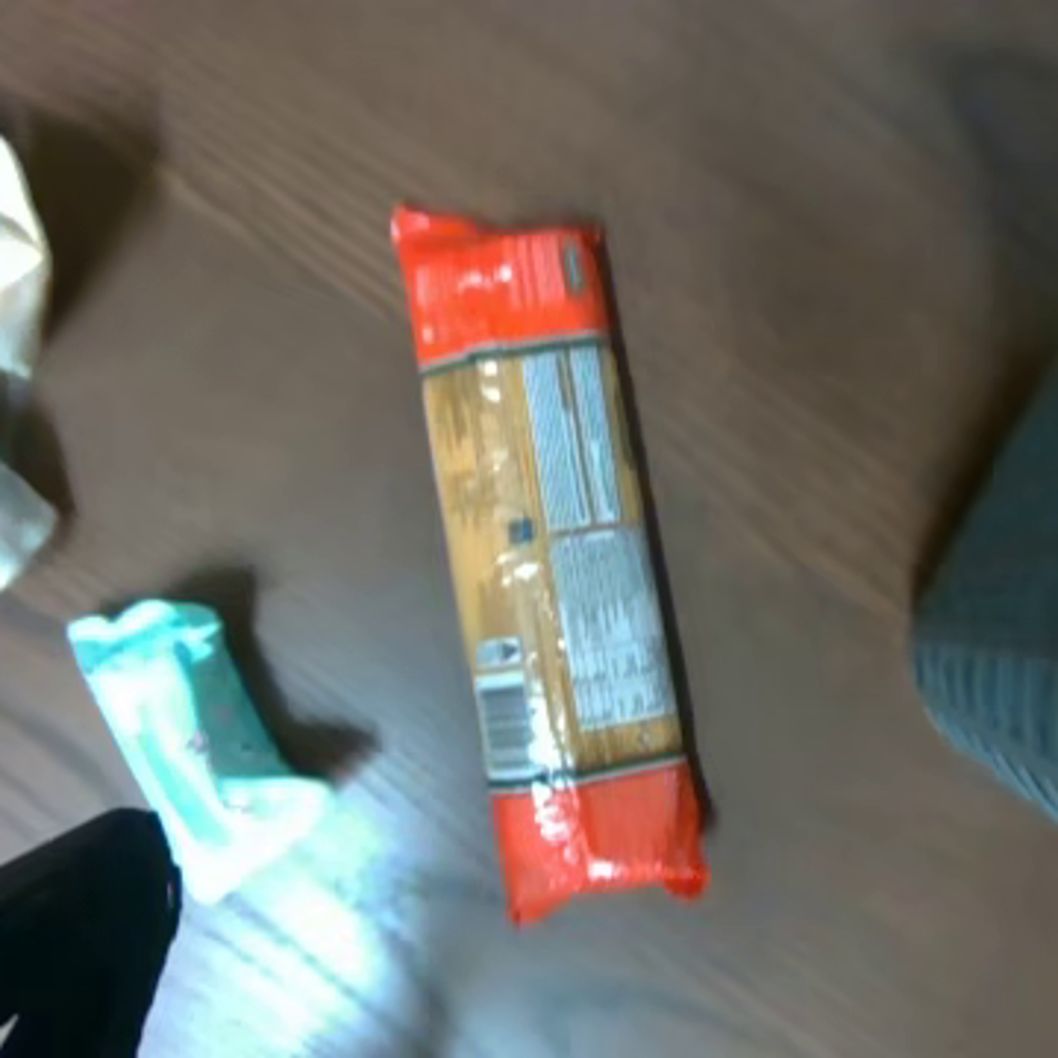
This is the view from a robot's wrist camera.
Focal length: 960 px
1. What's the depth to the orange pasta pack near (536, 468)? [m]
0.40 m
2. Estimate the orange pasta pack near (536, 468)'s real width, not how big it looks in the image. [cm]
8 cm
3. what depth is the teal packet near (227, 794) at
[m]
0.37 m
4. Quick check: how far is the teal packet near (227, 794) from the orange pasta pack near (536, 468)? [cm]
18 cm
